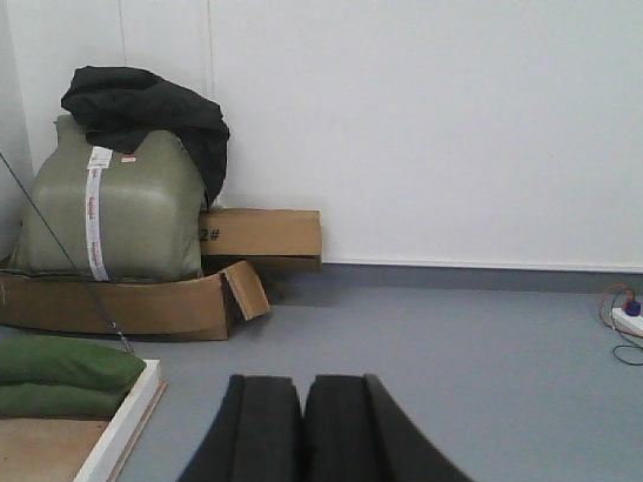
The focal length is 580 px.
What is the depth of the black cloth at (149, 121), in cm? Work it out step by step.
True size ≈ 59.7 cm
Edge pixels: (71, 81), (226, 160)
Size in pixels = √((226 - 71)² + (160 - 81)²) = 174 px
Depth = focal length · true size / size in pixels = 580 · 59.7 / 174 = 199.0 cm
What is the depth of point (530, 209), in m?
2.328
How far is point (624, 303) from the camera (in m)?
2.222
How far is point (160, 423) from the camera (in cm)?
159.0
